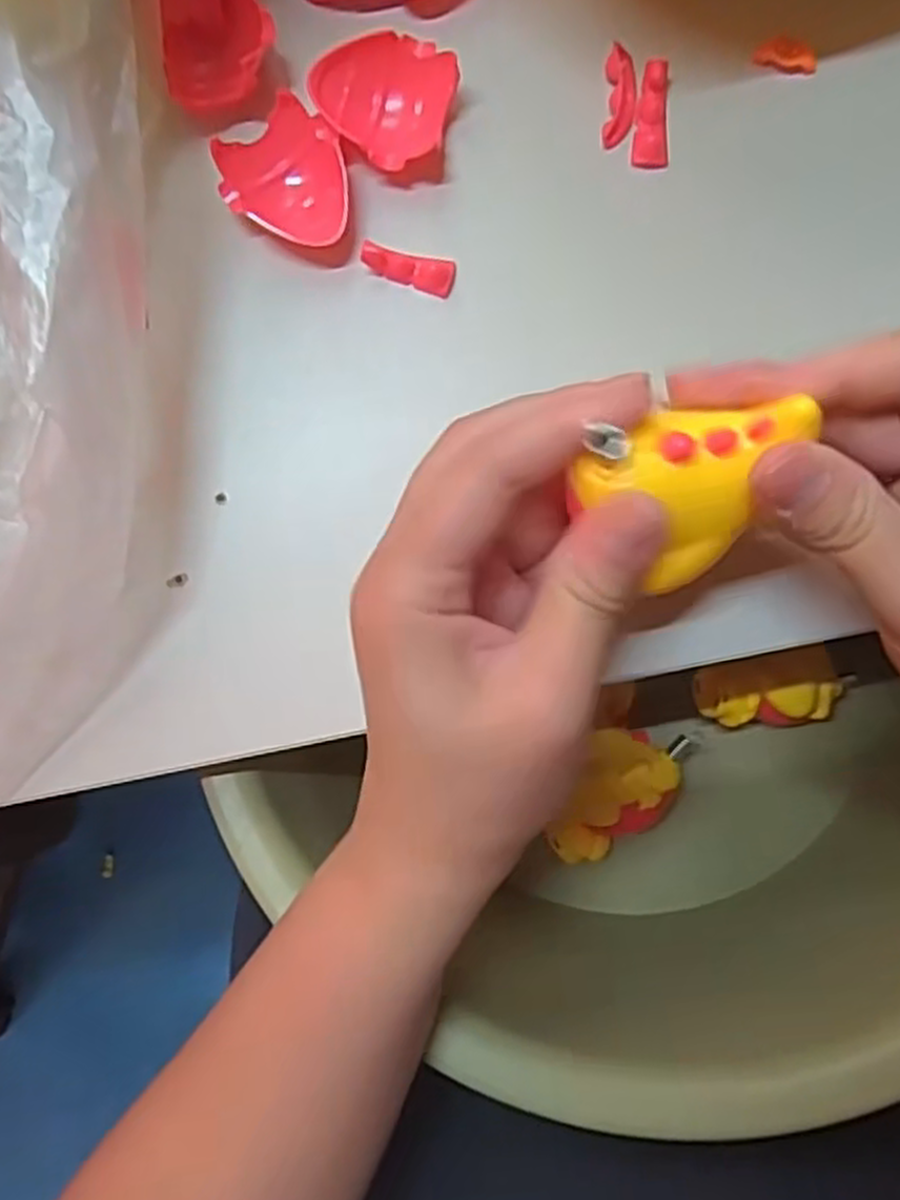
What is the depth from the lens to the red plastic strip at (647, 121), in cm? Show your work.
Edge pixels: (650, 59), (650, 170)
Real size across the line of sight ≈ 3.5 cm
Apparent size = 170 - 59 = 111 px
Focal length ≈ 850 px
Distance = focal length * real size / apparent size = 850 * 3.5 / 111 = 26.8 cm
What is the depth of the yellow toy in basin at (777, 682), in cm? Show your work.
Edge pixels: (696, 709), (842, 680)
Real size across the line of sight ≈ 6.7 cm
Apparent size = sqrt((842 - 696)^2 + (709 - 680)^2) = 149 px
Distance = focal length * real size / apparent size = 850 * 6.7 / 149 = 38.2 cm
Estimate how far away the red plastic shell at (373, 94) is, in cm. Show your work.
Edge pixels: (306, 85), (459, 85)
Real size across the line of sight ≈ 4.8 cm
Apparent size = 459 - 306 = 153 px
Distance = focal length * real size / apparent size = 850 * 4.8 / 153 = 26.7 cm
